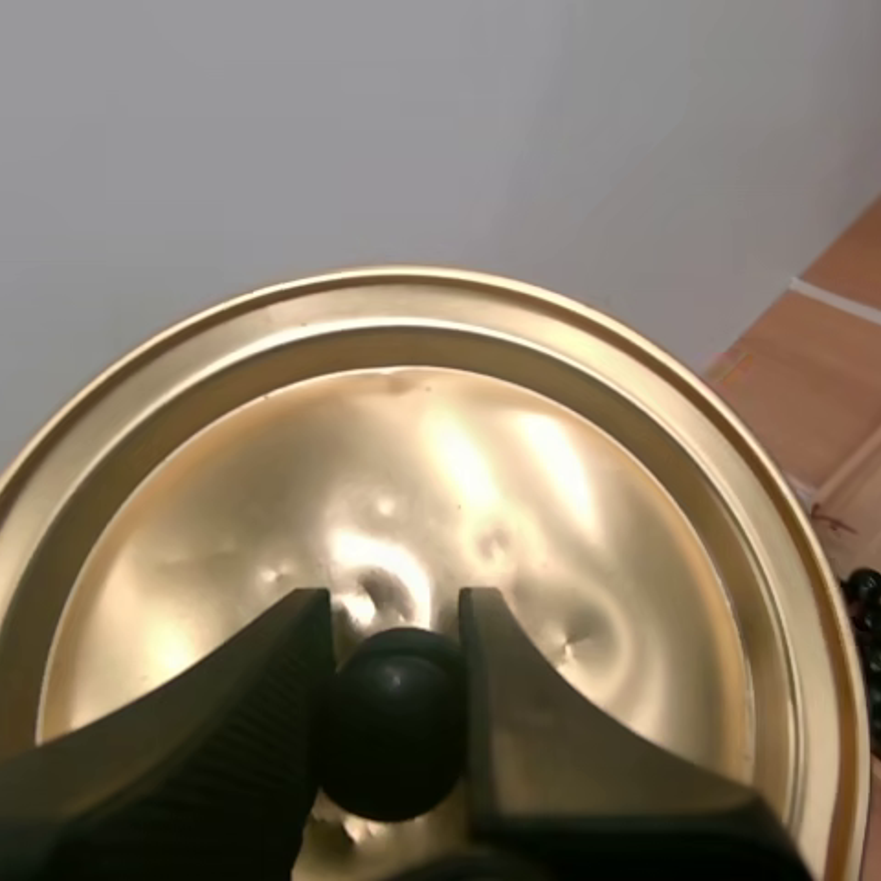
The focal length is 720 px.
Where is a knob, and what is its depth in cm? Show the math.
Location: (395, 725)
Edge pixels: (375, 821), (413, 629)
Span in pixels = √((413 - 375)² + (821 - 629)²) = 196 px
Physical span ≈ 3.0 cm
Distance from the camera = focal length × physical span / span in pixels = 720 × 3.0 / 196 = 11.0 cm
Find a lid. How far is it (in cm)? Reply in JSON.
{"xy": [606, 553], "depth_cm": 14.2}
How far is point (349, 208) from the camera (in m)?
0.344
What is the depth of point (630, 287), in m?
0.486
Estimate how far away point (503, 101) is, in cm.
36.5
